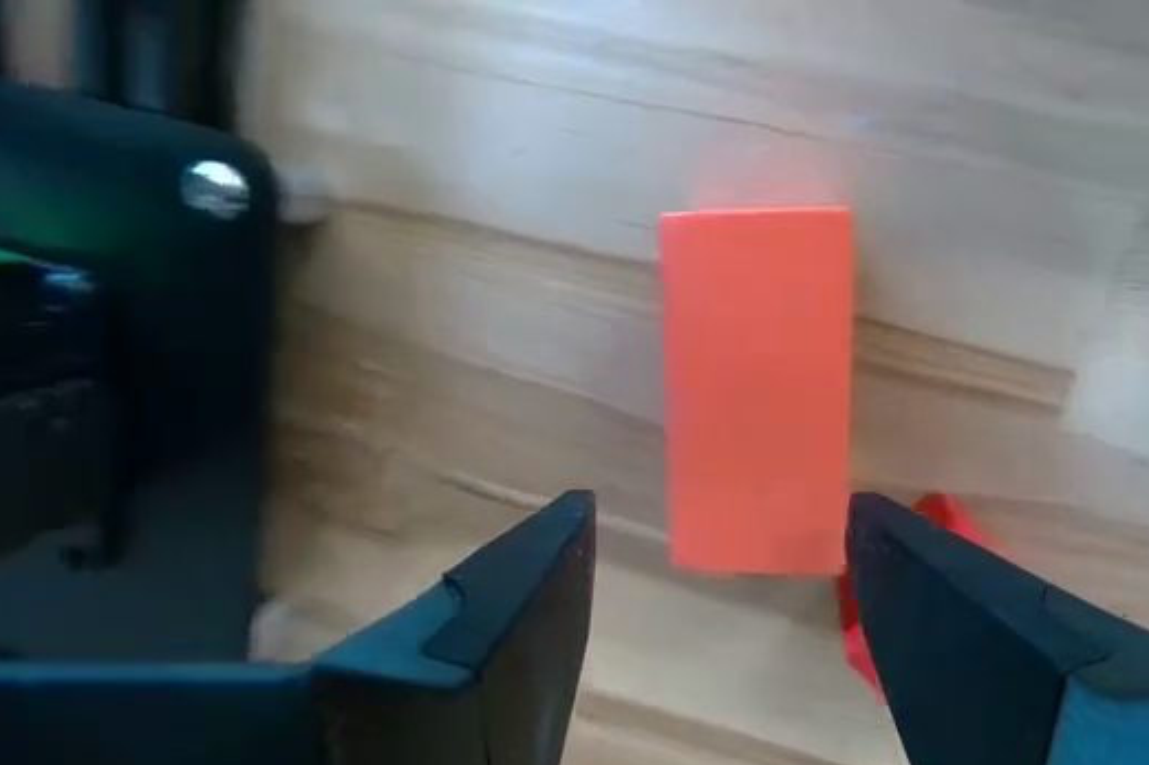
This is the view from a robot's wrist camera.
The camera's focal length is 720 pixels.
Prompt: How long is the orange-red block at its longest point? Report lengths in metres.
Response: approx. 0.057 m

Prompt: Find the true width of the orange-red block. Report lengths in metres.
Response: approx. 0.028 m

